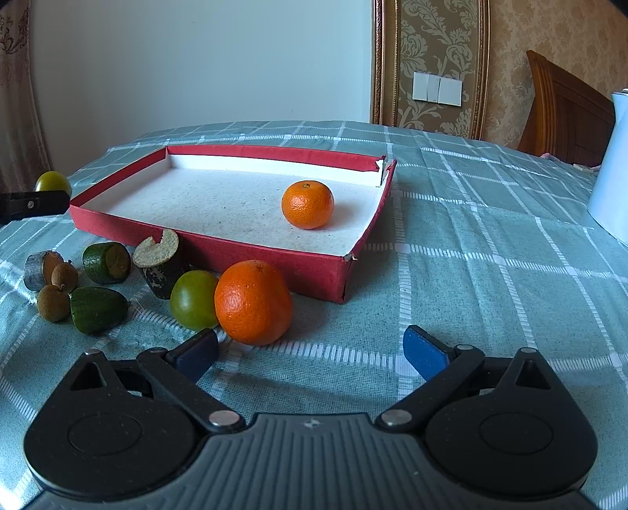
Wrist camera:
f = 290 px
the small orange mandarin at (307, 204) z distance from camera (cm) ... 23
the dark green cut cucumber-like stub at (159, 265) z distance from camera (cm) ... 16
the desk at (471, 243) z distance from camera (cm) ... 23
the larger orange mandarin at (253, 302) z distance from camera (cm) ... 13
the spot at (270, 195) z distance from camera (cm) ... 30
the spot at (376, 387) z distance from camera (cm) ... 13
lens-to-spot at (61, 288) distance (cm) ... 17
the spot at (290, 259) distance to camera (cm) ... 17
